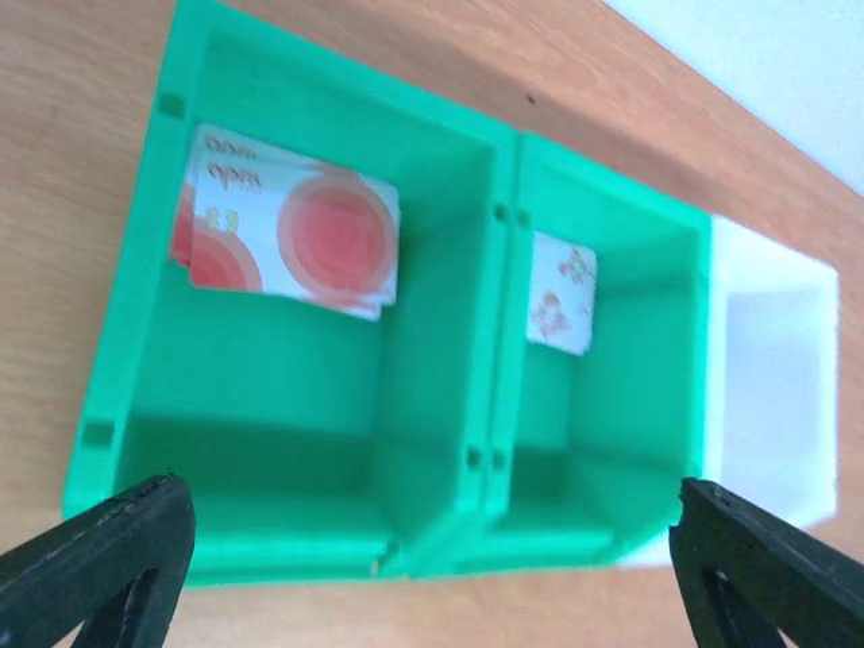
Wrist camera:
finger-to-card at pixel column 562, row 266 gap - 21.7 centimeters.
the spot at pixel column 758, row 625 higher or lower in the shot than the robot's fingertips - Lower.
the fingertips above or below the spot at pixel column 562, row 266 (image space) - Below.
